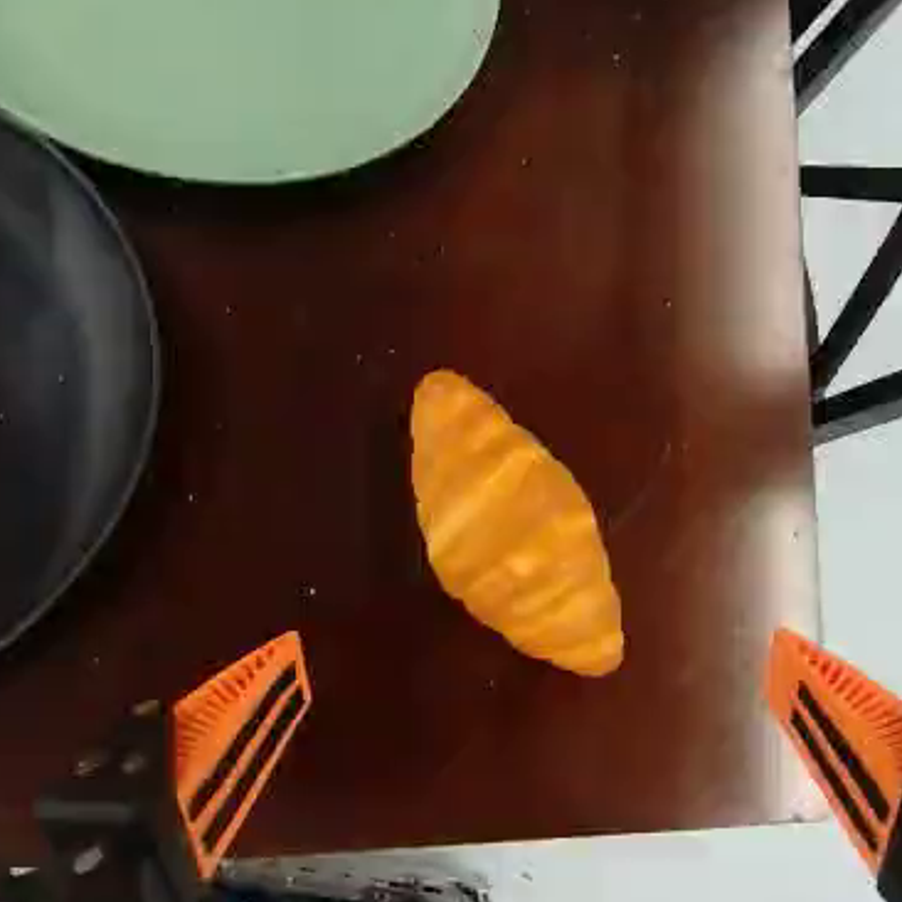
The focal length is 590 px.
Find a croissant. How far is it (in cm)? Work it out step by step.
Pixel: (508, 528)
Edge pixels: (412, 436), (621, 645)
Span in the image = √((621 - 412)² + (645 - 436)²) = 296 px
Actual span ≈ 12.0 cm
Depth = focal length · actual span / span in the image = 590 · 12.0 / 296 = 23.9 cm
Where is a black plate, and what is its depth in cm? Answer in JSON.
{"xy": [16, 299], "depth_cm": 23.6}
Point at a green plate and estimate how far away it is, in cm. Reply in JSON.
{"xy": [186, 45], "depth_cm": 24.7}
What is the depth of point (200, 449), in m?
0.244
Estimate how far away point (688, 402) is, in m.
0.293
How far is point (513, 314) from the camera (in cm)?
28.2
